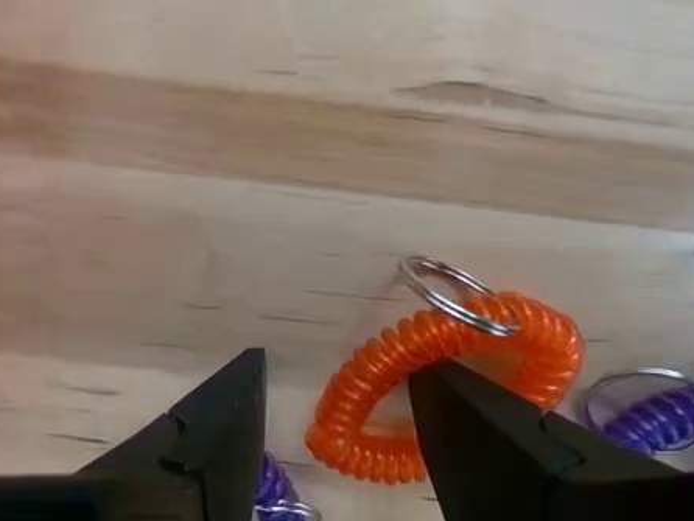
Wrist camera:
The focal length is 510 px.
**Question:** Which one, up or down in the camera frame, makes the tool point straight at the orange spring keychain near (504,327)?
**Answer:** Up

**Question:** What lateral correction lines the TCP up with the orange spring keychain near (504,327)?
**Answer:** 0.03 meters to the right

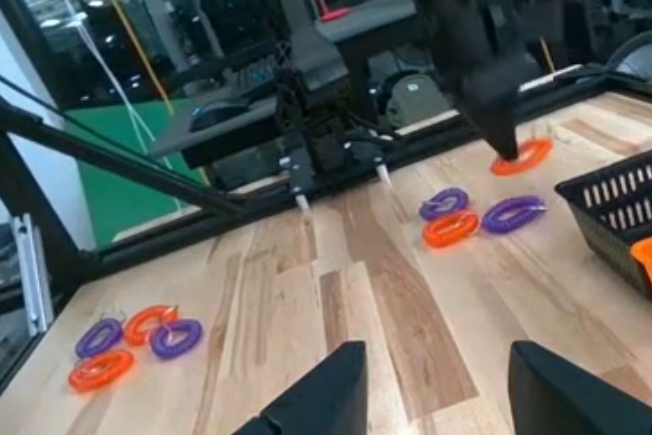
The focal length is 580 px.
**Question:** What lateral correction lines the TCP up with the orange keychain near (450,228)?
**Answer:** 0.04 meters to the right

